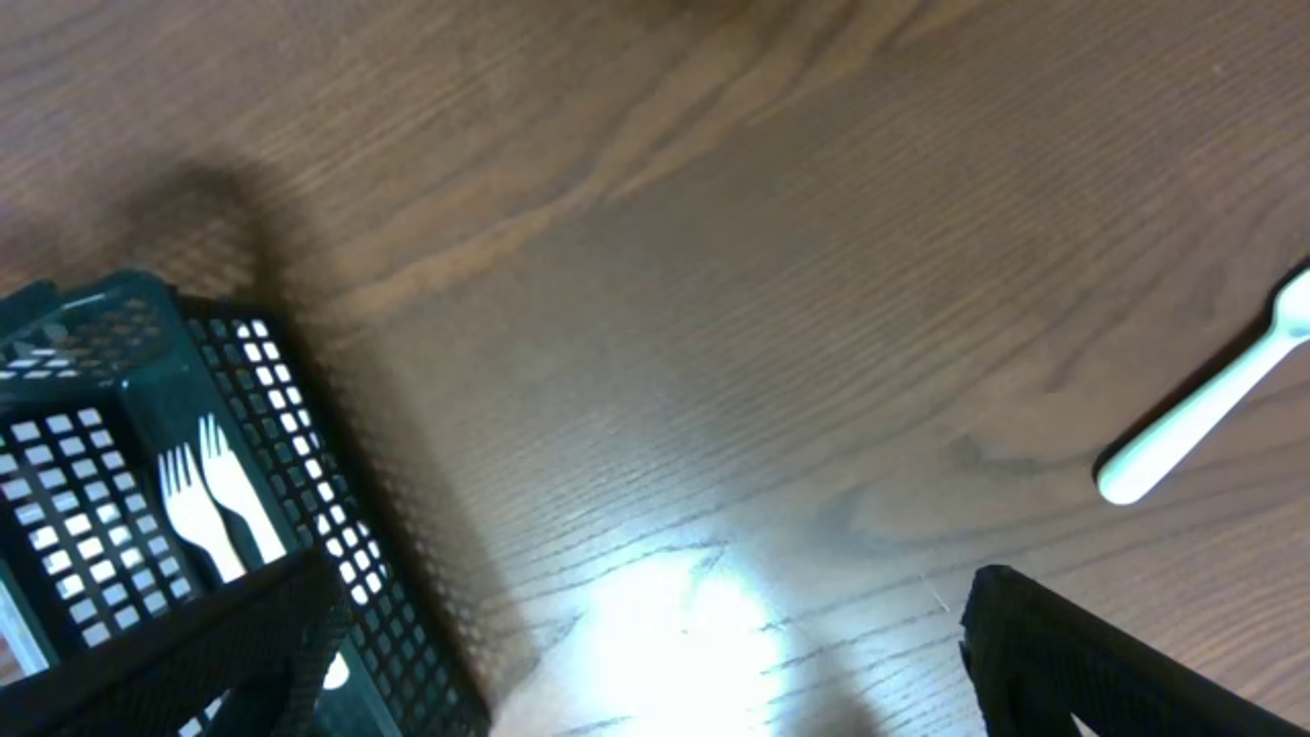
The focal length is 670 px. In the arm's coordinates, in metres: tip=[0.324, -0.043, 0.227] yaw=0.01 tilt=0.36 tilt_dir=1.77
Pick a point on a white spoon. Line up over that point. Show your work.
White spoon: at (1167, 441)
Where the gripper would land: (686, 399)
Gap right in the picture ~ 0.228 m
Gap up in the picture ~ -0.016 m
Picture right, in the arm's axes = (cos(yaw), sin(yaw)) = (cos(0.01), sin(0.01)) = (1.000, 0.010)
Picture up, in the arm's axes = (-sin(yaw), cos(yaw)) = (-0.010, 1.000)
Move = gap right * picture right + gap up * picture up = 0.228 * (1.000, 0.010) + (-0.016) * (-0.010, 1.000) = (0.228, -0.014) m
New position = tip + move = (0.324, -0.043) + (0.228, -0.014) = (0.552, -0.057) m
Length of the move = sqrt(0.228**2 + (-0.014)**2) = 0.228 m
Lined up already (within 0.02 m)? 0.228 >= 0.02, so no
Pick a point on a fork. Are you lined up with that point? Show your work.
Fork: at (189, 504)
Where the gripper would land: (686, 399)
Gap right in the picture ~ -0.260 m
Gap up in the picture ~ -0.057 m
Picture right, in the arm's axes = (cos(yaw), sin(yaw)) = (cos(0.01), sin(0.01)) = (1.000, 0.010)
Picture up, in the arm's axes = (-sin(yaw), cos(yaw)) = (-0.010, 1.000)
Move = gap right * picture right + gap up * picture up = -0.260 * (1.000, 0.010) + (-0.057) * (-0.010, 1.000) = (-0.259, -0.060) m
New position = tip + move = (0.324, -0.043) + (-0.259, -0.060) = (0.065, -0.103) m
Length of the move = sqrt((-0.259)**2 + (-0.060)**2) = 0.266 m
Lined up (within 0.02 m)? 0.266 >= 0.02, so no
